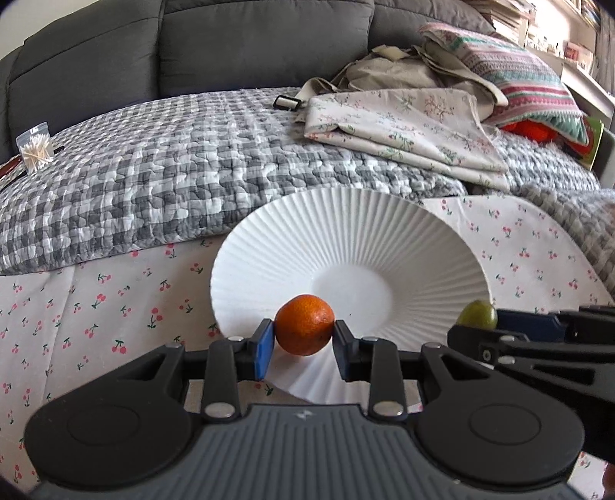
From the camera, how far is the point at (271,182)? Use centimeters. 29.4 centimeters.
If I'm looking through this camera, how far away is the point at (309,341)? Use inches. 5.4 inches.
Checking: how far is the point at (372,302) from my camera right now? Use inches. 9.1 inches.
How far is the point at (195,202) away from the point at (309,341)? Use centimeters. 20.3 centimeters.
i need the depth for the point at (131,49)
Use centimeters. 51.1 centimeters.
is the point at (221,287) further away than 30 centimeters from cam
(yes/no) No.
